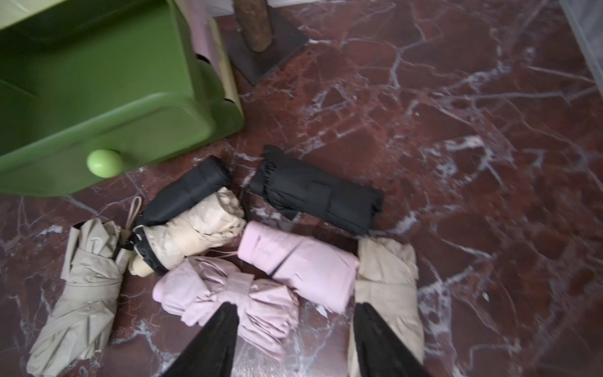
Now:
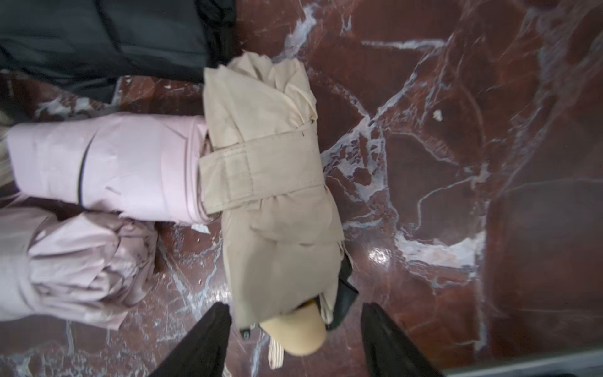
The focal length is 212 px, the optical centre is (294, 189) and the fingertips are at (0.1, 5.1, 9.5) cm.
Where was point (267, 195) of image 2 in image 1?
[391, 314]
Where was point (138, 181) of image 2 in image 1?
[315, 277]
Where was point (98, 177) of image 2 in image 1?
[292, 267]
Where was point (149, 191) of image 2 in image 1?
[320, 285]
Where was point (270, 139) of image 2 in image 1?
[397, 285]
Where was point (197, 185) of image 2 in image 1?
[348, 292]
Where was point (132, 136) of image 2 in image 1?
[318, 253]
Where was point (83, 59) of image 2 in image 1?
[301, 206]
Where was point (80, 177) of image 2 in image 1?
[281, 263]
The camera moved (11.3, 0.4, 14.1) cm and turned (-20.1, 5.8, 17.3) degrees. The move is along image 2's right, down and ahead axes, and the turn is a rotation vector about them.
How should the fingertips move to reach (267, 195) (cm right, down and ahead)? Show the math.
Match in image 1: (391, 314)
Lens distortion: small
With the camera's turn undone = (391, 314) rotated by (20.1, -5.8, -17.3) degrees = (375, 201)
Disparity in x = 375 - 267 = 108 px
Pixels from centre = 375 - 294 = 81 px
Depth = (focal length * move right - pixels from centre * move ahead) / disparity = (212 * 11.3 - 81 * 14.1) / 108 = (2395.6 - 1142.1) / 108 = 1253.5 / 108 = 11.6 cm
Right of the camera = (x - centre x) * depth / focal length = (267 - 294) * 11.6 / 212 = -1.5 cm
Down from the camera = (y - centre y) * depth / focal length = (195 - 189) * 11.6 / 212 = 0.3 cm
Offset = (right, down, depth) - fingertips = (-1.5, 0.3, 11.6) - (0.1, 5.1, 9.5) = (-1.6, -4.8, 2.1) cm
Would closing now pinch that exact spot? no
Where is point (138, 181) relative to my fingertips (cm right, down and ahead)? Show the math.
Match in image 1: (315, 277)
Lens distortion: small
With the camera's turn undone = (315, 277) rotated by (20.1, -5.8, -17.3) degrees = (305, 193)
Disparity in x = 305 - 138 = 167 px
Pixels from centre = 305 - 294 = 11 px
Depth = (focal length * move right - pixels from centre * move ahead) / disparity = (212 * 11.3 - 11 * 14.1) / 167 = (2395.6 - 155.1) / 167 = 2240.5 / 167 = 13.4 cm
Right of the camera = (x - centre x) * depth / focal length = (138 - 294) * 13.4 / 212 = -9.9 cm
Down from the camera = (y - centre y) * depth / focal length = (181 - 189) * 13.4 / 212 = -0.5 cm
Offset = (right, down, depth) - fingertips = (-9.9, -0.5, 13.4) - (0.1, 5.1, 9.5) = (-10.0, -5.6, 3.9) cm
Would closing now pinch that exact spot? no
